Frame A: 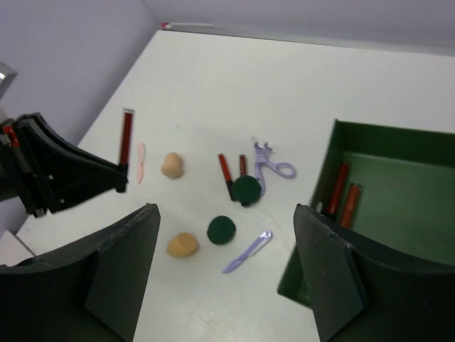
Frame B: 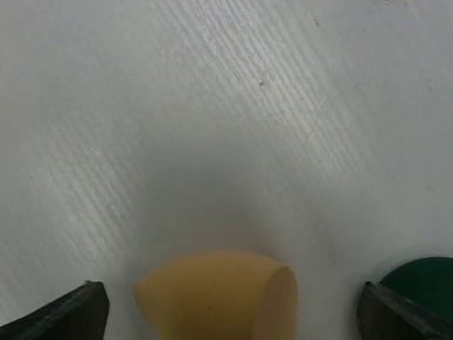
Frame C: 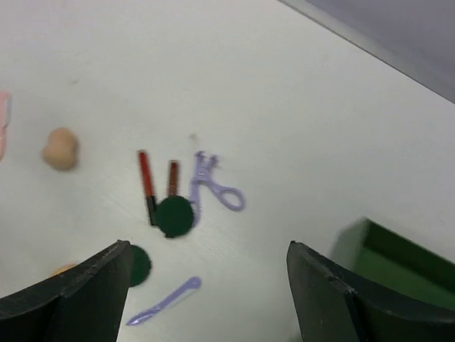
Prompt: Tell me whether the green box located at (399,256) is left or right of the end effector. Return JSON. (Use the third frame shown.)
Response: {"result": "right"}

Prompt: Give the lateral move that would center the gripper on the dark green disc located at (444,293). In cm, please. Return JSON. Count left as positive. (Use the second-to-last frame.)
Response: {"left_cm": -7.7}

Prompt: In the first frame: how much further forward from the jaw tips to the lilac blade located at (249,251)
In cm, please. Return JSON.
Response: {"result_cm": 12.1}

